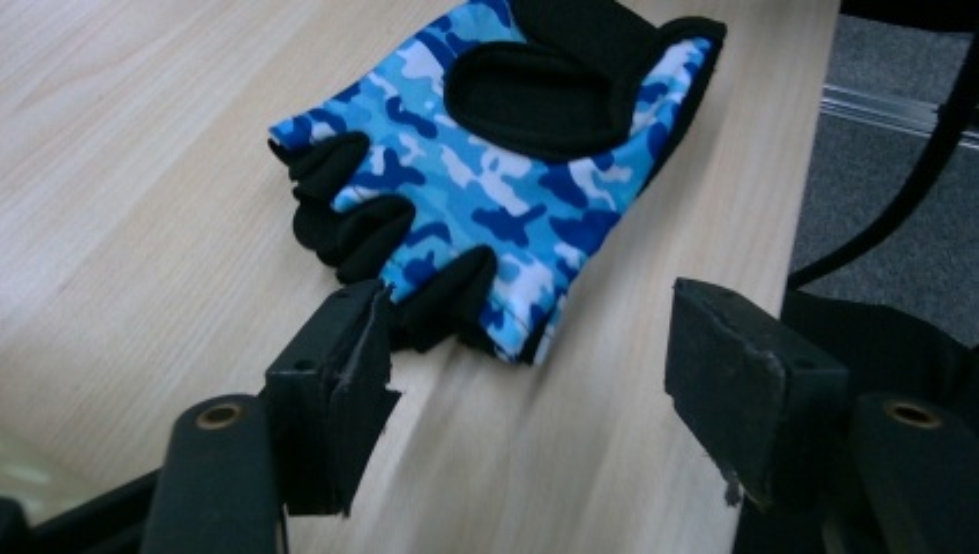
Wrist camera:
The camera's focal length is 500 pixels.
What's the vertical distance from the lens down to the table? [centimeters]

about 12.8 cm

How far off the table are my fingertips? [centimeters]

about 2.3 cm

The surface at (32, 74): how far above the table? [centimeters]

about 0.0 cm

